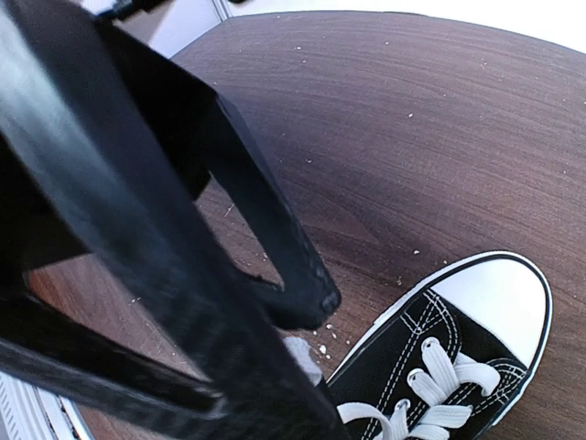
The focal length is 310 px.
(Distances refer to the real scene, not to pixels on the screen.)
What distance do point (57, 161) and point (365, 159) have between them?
25.8 cm

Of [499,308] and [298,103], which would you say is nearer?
[499,308]

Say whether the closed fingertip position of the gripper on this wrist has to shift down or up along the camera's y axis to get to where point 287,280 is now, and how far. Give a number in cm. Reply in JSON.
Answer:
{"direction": "up", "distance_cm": 3.7}

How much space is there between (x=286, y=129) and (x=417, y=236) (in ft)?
0.594

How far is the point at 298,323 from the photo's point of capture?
8.5 cm

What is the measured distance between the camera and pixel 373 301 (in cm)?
19.4

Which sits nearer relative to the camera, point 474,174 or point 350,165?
point 474,174

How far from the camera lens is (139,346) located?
0.218 meters

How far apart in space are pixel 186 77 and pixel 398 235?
0.180 m

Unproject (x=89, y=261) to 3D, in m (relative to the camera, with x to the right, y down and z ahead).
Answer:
(-0.235, 0.049, 0.295)

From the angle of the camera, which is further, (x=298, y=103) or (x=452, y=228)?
(x=298, y=103)

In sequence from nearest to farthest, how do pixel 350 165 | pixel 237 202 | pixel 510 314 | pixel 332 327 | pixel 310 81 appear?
pixel 237 202, pixel 510 314, pixel 332 327, pixel 350 165, pixel 310 81

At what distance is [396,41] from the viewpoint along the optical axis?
1.253ft

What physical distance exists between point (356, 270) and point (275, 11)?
686 mm

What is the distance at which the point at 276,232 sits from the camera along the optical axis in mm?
83

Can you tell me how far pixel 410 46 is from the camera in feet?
1.202

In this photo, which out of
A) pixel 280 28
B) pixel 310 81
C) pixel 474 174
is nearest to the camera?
pixel 474 174

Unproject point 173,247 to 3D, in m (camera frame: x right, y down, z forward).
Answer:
(-0.014, 0.003, 0.033)

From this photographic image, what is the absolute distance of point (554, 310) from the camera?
0.149 meters

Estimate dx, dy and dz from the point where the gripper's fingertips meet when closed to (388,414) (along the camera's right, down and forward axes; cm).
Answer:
(4.2, 3.9, 3.1)

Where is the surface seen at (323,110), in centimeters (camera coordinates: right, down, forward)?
(2.9, -11.7, 32.3)

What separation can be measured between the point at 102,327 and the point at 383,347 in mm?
247

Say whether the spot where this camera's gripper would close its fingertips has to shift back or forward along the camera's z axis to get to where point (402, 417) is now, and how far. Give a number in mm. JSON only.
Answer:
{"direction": "forward", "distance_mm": 20}

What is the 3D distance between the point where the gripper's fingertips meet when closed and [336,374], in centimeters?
6.8

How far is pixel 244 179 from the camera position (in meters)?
0.084

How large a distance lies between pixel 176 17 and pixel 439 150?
0.735 m

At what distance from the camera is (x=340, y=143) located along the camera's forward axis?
286 mm
